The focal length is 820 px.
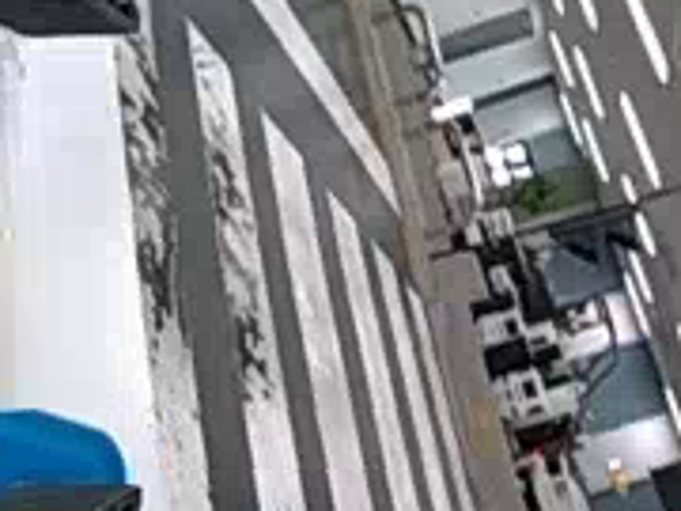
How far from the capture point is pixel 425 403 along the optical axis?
228.69 inches

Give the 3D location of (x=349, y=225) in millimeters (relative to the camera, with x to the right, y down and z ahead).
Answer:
(76, -191, 5249)

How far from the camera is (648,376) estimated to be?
33.882 feet

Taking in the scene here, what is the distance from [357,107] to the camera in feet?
23.650

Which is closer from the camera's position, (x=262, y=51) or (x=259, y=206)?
(x=259, y=206)

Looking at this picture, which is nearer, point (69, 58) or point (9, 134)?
point (9, 134)

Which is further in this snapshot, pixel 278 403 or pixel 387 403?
pixel 387 403

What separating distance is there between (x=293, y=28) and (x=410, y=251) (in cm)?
247.5

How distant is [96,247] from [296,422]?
2.663 m

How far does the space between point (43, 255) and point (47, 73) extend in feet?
0.584

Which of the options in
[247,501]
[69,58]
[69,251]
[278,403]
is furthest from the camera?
[278,403]

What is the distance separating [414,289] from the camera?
6.859 metres

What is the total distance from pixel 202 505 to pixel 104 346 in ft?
5.962

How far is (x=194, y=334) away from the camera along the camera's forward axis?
264.1 centimetres

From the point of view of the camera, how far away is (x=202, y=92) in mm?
3380

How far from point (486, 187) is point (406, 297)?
2.614m

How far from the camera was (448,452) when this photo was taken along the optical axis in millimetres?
6078

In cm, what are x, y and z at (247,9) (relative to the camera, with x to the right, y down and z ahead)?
(-48.4, -132.6, 450.7)

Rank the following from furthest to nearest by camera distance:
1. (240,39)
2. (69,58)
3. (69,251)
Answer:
(240,39)
(69,58)
(69,251)

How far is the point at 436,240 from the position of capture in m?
7.691

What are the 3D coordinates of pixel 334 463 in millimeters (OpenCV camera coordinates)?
(-14, 889, 3530)

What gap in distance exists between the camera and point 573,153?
8.211 metres

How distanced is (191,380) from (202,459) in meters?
0.237
